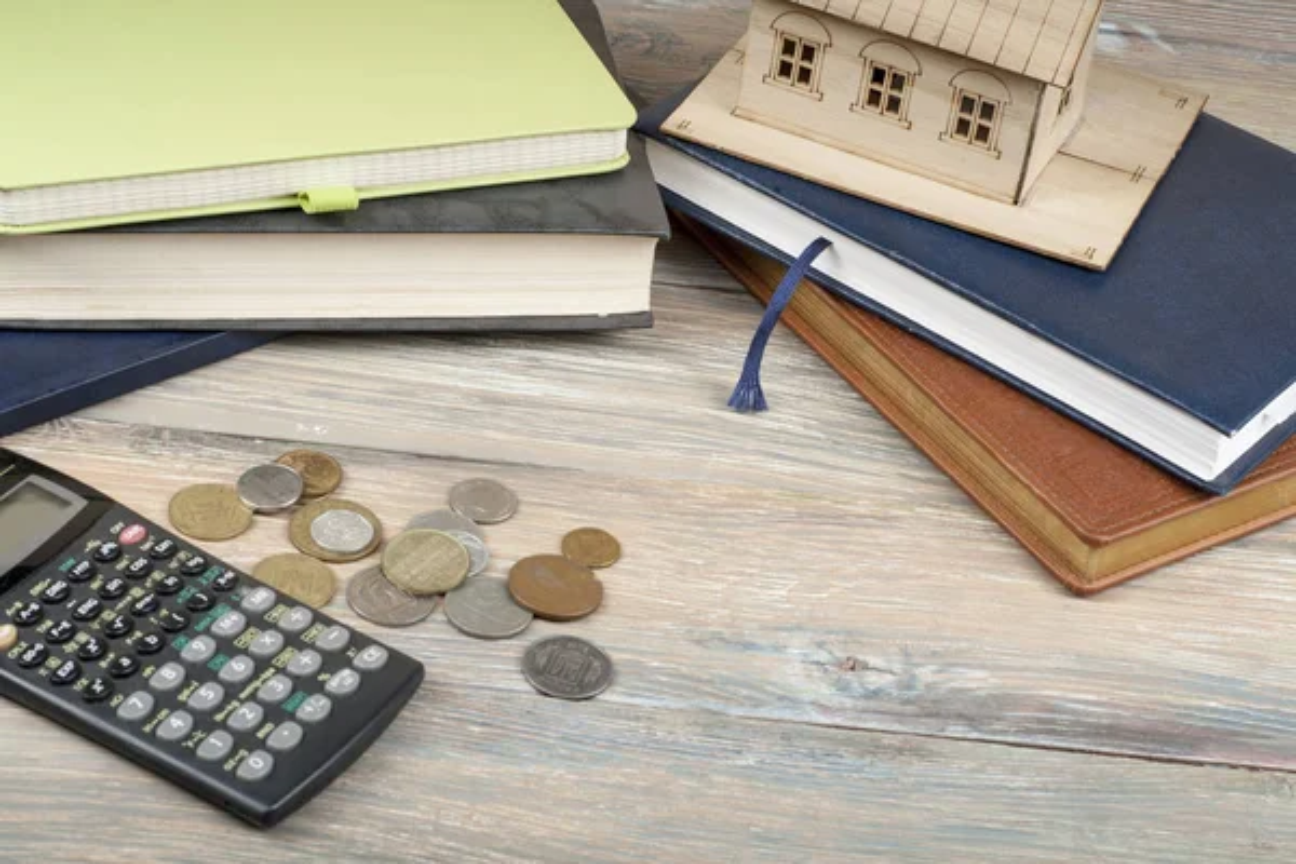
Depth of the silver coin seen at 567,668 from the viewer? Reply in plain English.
Looks like 68.2 cm.
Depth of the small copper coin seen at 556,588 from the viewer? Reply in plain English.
Looks like 70.4 cm.
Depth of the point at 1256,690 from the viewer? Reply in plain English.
Looks like 70.2 cm.
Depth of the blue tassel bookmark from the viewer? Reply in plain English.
Looks like 79.1 cm.
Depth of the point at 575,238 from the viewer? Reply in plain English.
Looks like 78.1 cm.
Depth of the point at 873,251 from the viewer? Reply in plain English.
Looks like 78.8 cm.
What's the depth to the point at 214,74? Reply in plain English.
About 79.5 cm.
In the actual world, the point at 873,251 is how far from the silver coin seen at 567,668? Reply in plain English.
I get 17.8 cm.
